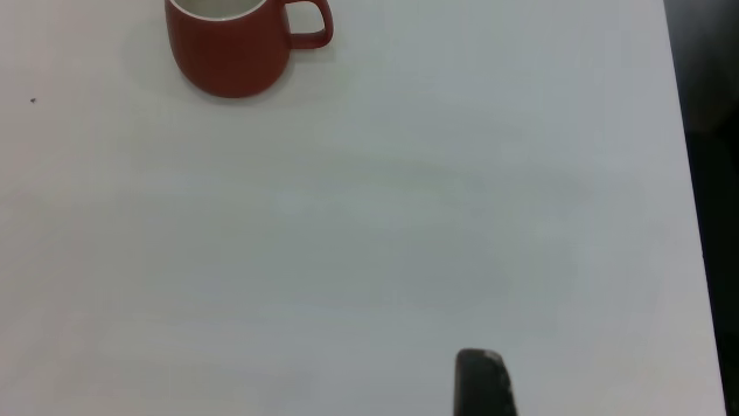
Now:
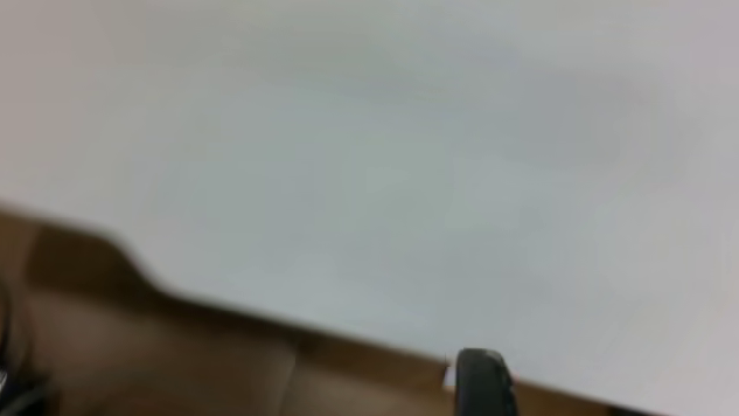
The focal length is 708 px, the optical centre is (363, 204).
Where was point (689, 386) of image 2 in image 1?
out of view
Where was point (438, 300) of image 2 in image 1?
out of view
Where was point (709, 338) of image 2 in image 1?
out of view
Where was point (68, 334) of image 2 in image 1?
out of view
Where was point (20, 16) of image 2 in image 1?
out of view
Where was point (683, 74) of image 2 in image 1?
[543, 210]
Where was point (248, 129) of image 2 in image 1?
[157, 301]
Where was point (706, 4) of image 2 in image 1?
[551, 152]
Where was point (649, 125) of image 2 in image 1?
[523, 256]
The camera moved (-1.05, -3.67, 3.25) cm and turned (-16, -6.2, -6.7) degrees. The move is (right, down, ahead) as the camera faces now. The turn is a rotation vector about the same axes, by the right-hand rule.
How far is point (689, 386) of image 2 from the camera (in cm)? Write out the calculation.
Match in image 1: out of view, so can't triangulate
Estimated depth ≈ 43.0 cm
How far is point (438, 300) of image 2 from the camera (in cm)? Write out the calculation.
Match in image 1: out of view, so can't triangulate
Estimated depth ≈ 44.4 cm
